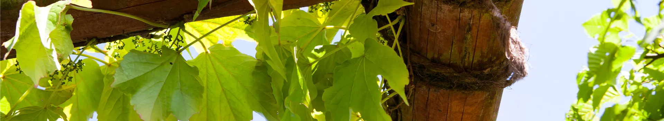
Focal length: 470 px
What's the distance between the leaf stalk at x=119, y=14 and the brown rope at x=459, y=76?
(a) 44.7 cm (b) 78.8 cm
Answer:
(a)
